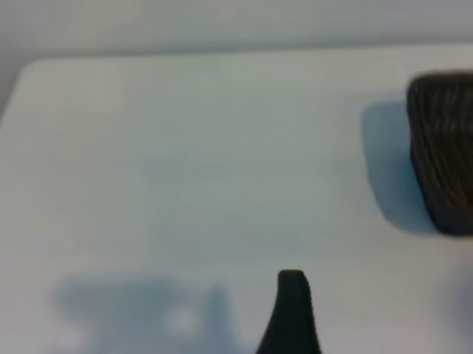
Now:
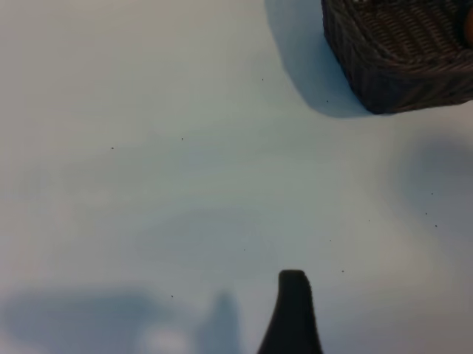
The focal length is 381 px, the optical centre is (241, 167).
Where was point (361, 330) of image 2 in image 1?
out of view
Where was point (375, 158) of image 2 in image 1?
out of view
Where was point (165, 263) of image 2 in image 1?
out of view
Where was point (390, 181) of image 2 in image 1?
out of view
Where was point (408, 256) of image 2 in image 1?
out of view
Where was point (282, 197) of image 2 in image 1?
out of view
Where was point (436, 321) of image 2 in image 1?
out of view
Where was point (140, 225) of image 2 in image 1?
out of view
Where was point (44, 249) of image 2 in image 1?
out of view
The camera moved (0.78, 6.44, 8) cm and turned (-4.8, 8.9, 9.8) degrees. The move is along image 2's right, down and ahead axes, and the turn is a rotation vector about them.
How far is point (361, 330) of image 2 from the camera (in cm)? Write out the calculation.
Same point in image 1: out of view, so can't triangulate
Estimated depth ≈ 8.2 cm
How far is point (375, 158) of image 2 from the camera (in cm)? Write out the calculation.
Same point in image 1: out of view, so can't triangulate
Estimated depth ≈ 9.8 cm
